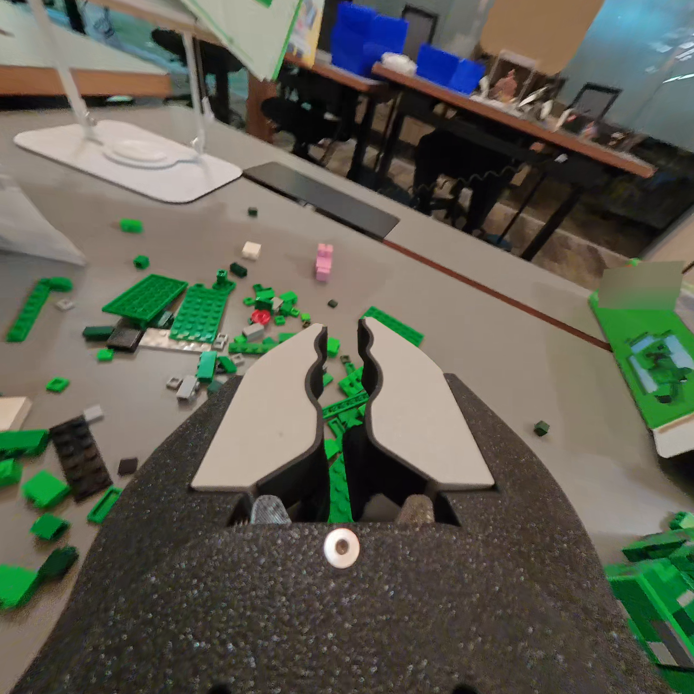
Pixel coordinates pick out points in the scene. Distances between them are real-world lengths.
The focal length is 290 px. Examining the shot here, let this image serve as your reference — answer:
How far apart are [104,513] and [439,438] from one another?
17.3 cm

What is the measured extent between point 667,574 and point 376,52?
1967mm

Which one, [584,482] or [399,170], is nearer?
[584,482]

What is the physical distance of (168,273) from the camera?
0.274 metres

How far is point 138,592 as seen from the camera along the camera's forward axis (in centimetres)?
4.5

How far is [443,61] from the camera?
1260 millimetres

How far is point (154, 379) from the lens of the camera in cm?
20.2

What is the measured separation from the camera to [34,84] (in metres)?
0.411

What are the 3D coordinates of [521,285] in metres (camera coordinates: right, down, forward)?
(0.268, -0.095, 0.448)

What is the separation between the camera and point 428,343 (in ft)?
0.993

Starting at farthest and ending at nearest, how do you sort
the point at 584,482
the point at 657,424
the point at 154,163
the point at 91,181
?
the point at 154,163 > the point at 91,181 > the point at 657,424 > the point at 584,482

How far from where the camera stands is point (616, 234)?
3.323 meters

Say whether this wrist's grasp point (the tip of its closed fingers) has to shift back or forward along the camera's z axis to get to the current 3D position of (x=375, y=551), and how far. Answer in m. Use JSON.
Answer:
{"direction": "back", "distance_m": 0.095}

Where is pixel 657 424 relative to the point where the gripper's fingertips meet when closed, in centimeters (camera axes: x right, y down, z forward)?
(31.1, 8.7, 14.6)

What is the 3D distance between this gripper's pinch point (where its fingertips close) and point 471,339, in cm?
22.9

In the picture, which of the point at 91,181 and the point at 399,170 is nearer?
the point at 91,181

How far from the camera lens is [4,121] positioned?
37.9cm

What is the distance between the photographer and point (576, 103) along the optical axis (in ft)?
6.159

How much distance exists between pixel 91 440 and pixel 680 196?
441.7cm

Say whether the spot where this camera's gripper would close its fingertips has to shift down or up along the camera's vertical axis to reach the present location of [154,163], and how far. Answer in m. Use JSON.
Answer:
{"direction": "up", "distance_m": 0.236}

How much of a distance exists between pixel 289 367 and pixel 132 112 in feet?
2.226

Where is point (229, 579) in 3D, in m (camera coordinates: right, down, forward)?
(-0.019, 0.037, 0.046)

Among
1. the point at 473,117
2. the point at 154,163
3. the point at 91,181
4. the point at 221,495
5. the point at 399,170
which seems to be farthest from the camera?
the point at 399,170

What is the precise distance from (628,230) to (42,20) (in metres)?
4.762

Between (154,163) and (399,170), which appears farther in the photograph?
(399,170)

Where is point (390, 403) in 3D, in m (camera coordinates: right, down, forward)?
(0.013, 0.016, 0.084)

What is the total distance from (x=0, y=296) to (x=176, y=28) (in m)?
0.323
